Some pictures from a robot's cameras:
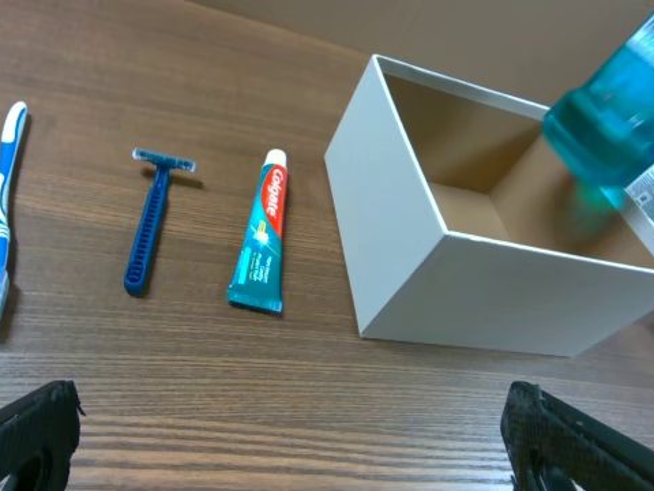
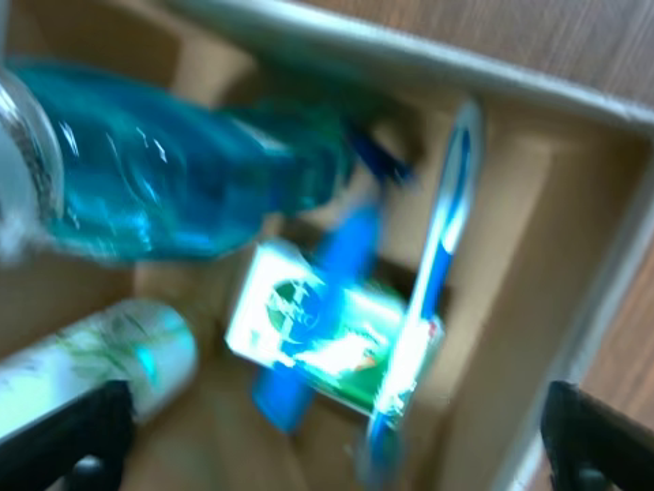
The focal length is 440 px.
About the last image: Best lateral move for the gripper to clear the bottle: right.
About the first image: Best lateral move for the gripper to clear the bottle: left.
